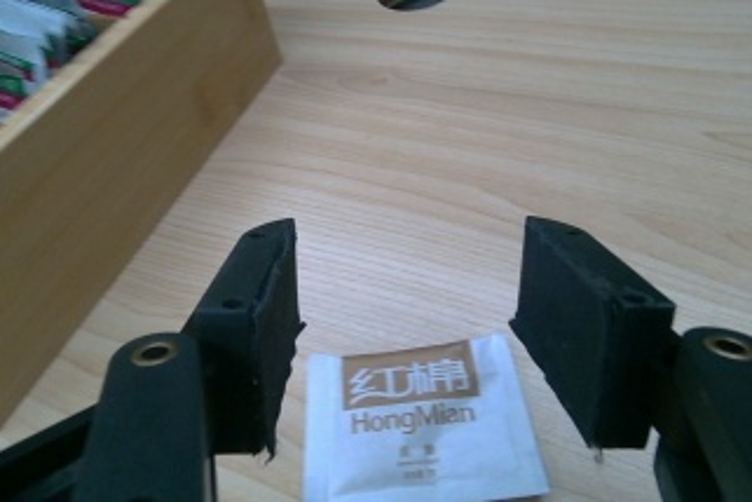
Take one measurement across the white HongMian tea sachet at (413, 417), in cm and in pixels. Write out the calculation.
True span ≈ 7.1 cm
Edges: (305, 417), (530, 417)
Span in the image = 530 − 305 = 225 px
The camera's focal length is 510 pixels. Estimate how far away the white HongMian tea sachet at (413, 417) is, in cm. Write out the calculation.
Distance = focal length × true span / span in the image = 510 × 7.1 / 225 = 16.1 cm
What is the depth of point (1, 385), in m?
0.180
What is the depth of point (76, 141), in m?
0.189
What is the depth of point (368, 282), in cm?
19.9
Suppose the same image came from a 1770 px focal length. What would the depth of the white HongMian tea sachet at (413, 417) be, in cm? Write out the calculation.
Distance = focal length × true span / span in the image = 1770 × 7.1 / 225 = 55.9 cm
